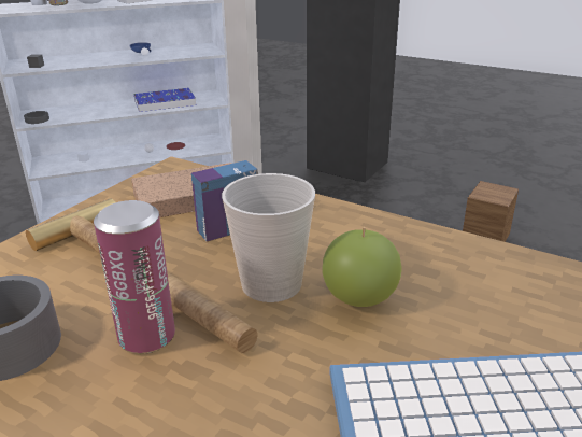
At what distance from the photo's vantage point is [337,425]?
0.454 metres

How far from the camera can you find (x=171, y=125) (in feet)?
9.106

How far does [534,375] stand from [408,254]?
0.723ft

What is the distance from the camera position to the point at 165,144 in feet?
9.010

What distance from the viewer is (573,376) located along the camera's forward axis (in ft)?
1.559

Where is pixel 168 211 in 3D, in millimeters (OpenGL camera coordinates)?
(-159, 9, -751)

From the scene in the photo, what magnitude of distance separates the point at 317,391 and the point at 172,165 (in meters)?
0.514

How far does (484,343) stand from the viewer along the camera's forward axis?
53.5cm

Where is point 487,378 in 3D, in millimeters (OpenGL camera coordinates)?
(160, -130, -474)

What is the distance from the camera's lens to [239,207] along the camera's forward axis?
601 mm

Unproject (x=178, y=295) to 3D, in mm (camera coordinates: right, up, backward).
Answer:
(-111, -75, -568)

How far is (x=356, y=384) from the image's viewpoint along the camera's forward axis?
0.469m

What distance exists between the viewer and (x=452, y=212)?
2.612 m

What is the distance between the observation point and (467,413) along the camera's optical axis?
444 mm
